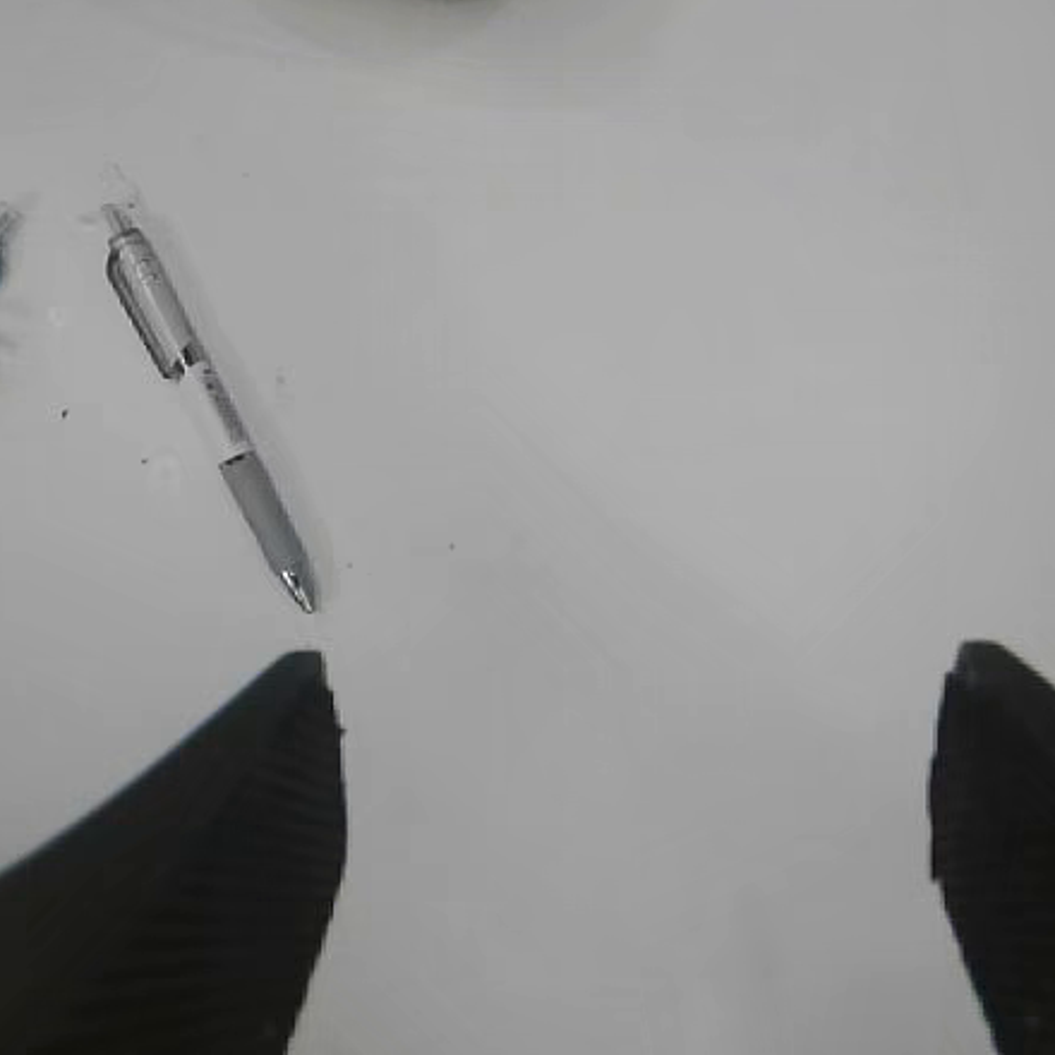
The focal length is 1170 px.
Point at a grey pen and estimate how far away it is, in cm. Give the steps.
Position in the image: (137, 274)
Endpoints: (103, 210), (311, 610)
Size in pixels = √((311 - 103)² + (610 - 210)²) = 451 px
Actual size ≈ 15.1 cm
Depth = focal length × actual size / size in pixels = 1170 × 15.1 / 451 = 39.2 cm
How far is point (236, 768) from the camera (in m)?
0.09
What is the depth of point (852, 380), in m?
0.42
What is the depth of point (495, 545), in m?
0.40
